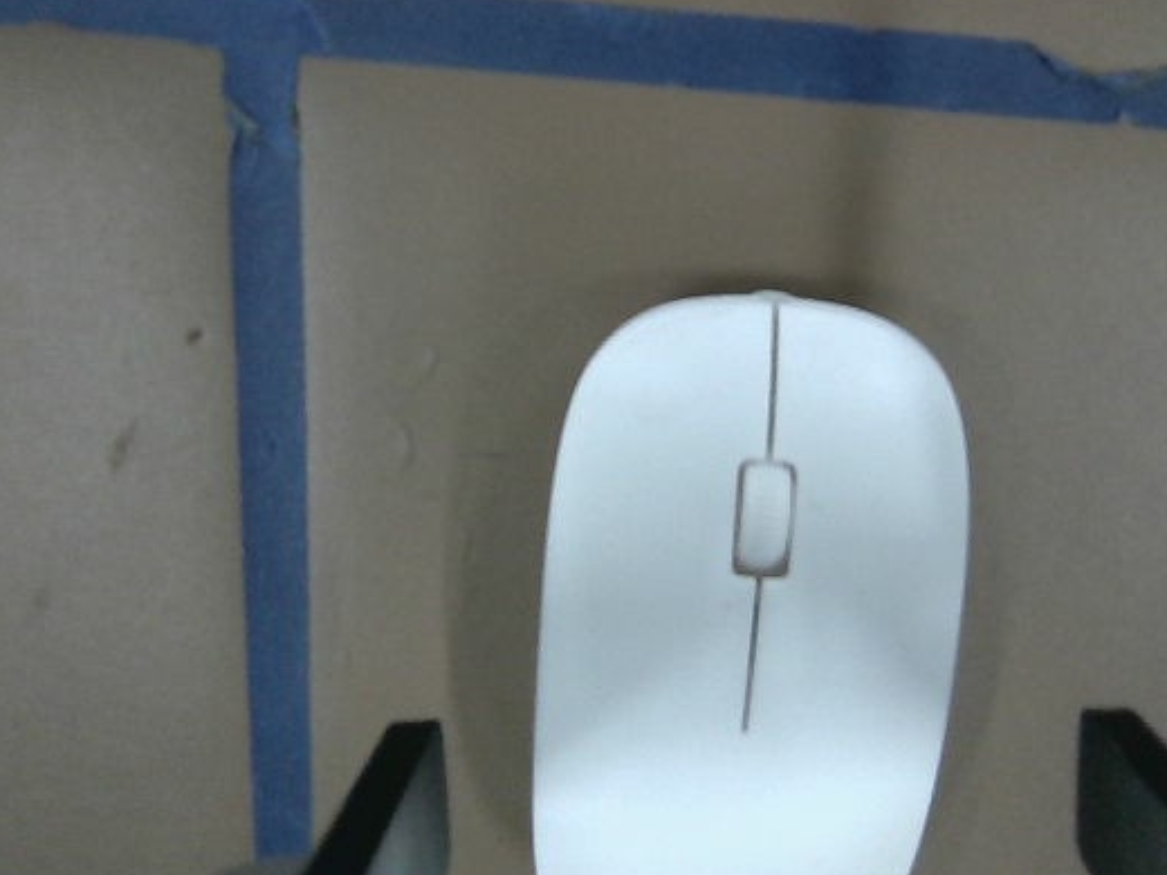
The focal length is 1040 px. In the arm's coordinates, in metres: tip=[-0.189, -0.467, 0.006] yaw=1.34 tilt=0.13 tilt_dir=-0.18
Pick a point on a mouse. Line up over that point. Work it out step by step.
Mouse: at (750, 615)
Spot straight below the gripper: (754, 739)
Error right in the image ≈ -0.001 m
Error up in the image ≈ 0.025 m
Image right, in the arm's axes = (cos(yaw), sin(yaw)) = (cos(1.34), sin(1.34)) = (0.229, 0.973)
Image up, in the arm's axes = (-sin(yaw), cos(yaw)) = (-0.973, 0.229)
Move = error right × image right + error up × image up = -0.001 × (0.229, 0.973) + 0.025 × (-0.973, 0.229) = (-0.025, 0.005) m
Target = tip + move = (-0.189, -0.467) + (-0.025, 0.005) = (-0.214, -0.462) m
Distance to move = √((-0.025)² + 0.005²) = 0.025 m
Already lined up (within 0.02 m)? 0.025 ≥ 0.02, so no
